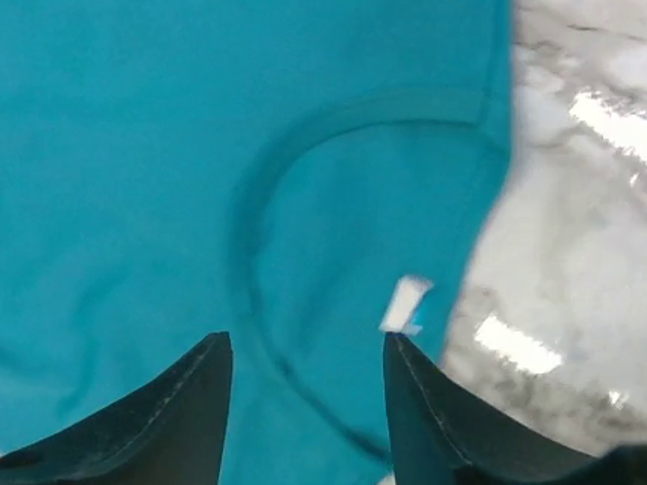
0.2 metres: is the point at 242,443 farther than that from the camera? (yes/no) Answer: yes
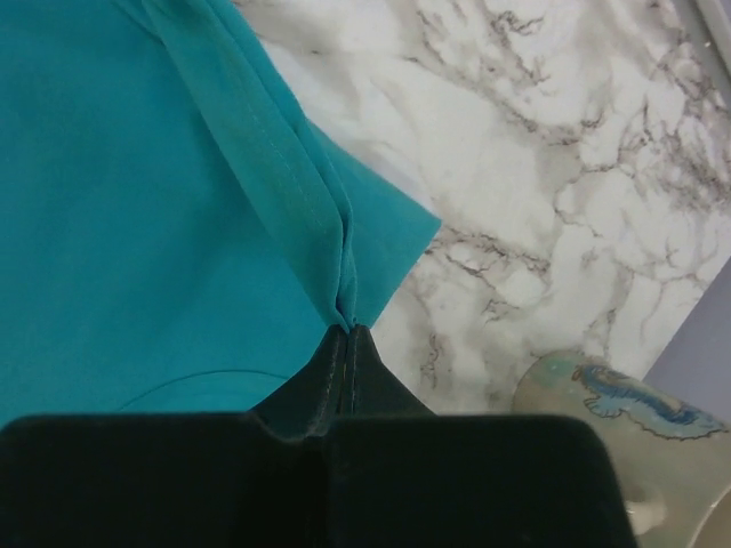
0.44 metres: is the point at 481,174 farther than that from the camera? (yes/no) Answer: no
